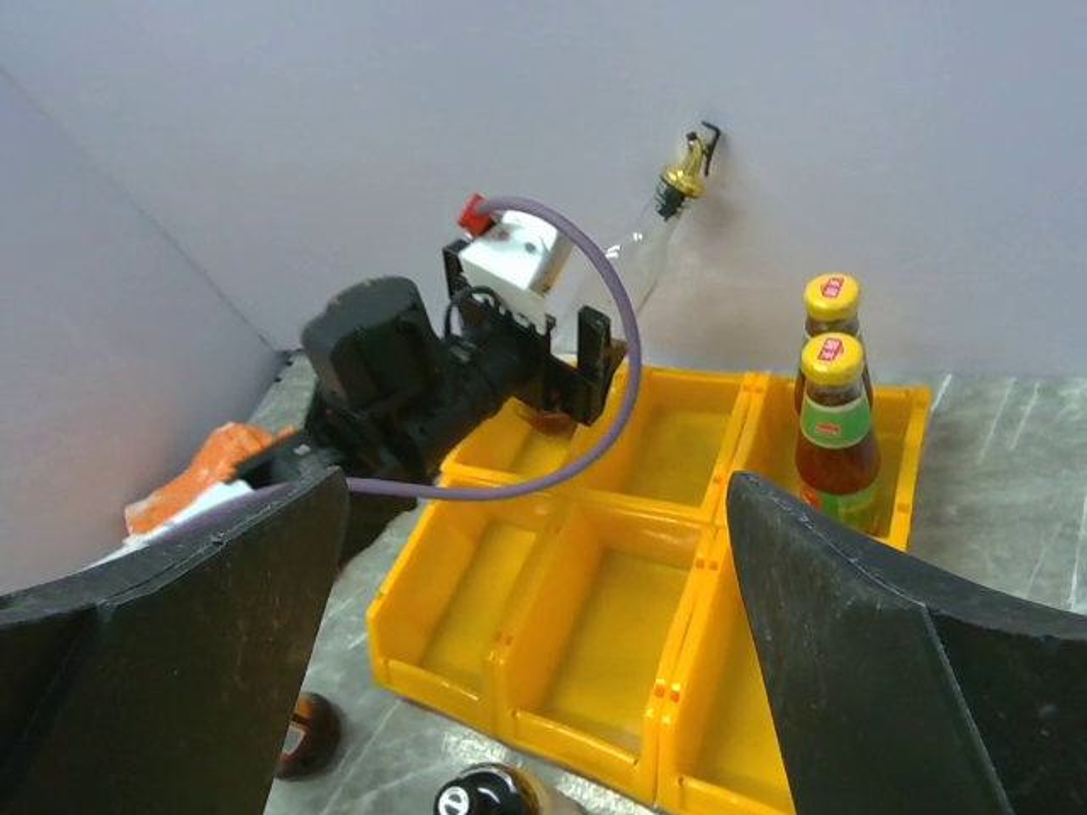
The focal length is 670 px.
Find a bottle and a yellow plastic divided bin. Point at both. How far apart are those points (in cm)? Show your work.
Bottle: at (836, 440), depth ≈ 40.6 cm
Yellow plastic divided bin: at (586, 663), depth ≈ 51.2 cm
Gap in the image plane ≈ 23.0 cm
Depth gap = 51.2 − 40.6 = 10.6 cm
Distance = √(gap in the image plane² + depth gap²) = √(23.0² + 10.6²) = 25.3 cm
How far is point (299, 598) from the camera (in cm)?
12.4
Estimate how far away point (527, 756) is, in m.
0.486
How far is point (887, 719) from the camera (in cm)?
7.7
